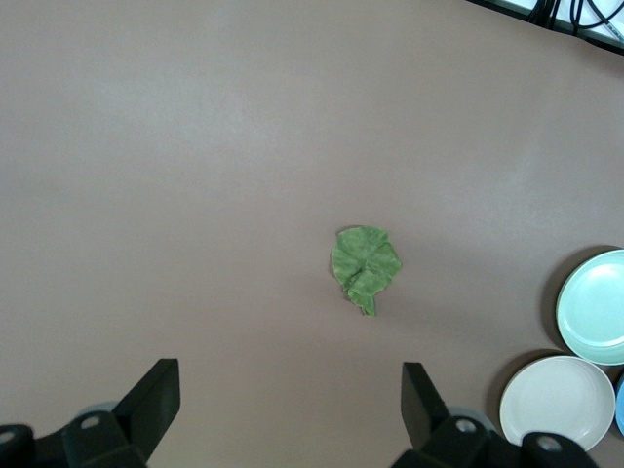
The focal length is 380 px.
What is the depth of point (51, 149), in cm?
58.7
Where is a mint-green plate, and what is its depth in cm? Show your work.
Position in the image: (590, 304)
Edges: (590, 259), (590, 361)
Size in the image = 361 - 259 = 102 px
Physical size ~ 17.3 cm
Depth = focal length * physical size / size in the image = 380 * 17.3 / 102 = 64.5 cm
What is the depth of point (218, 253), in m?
0.62
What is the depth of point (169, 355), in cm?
64.3
